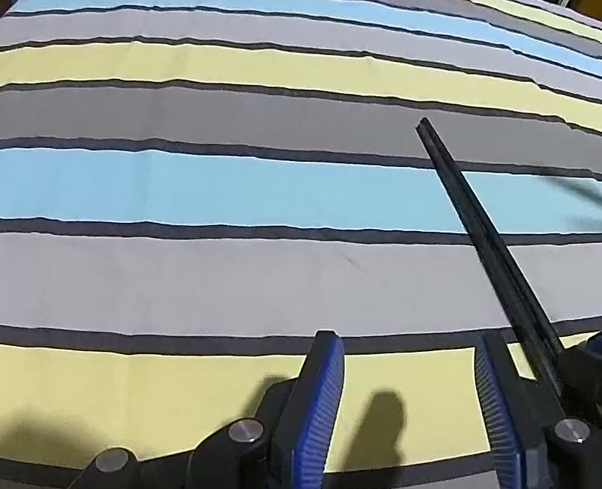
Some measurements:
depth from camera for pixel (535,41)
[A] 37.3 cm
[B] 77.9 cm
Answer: A
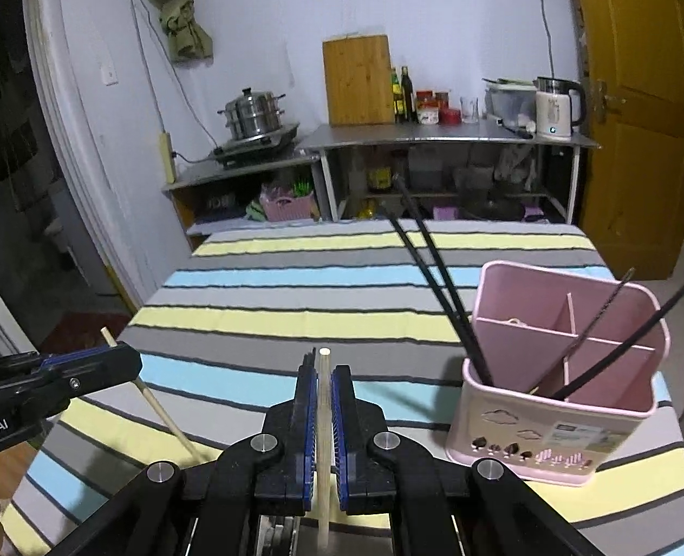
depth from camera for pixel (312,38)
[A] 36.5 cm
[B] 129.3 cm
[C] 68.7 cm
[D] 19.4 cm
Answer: B
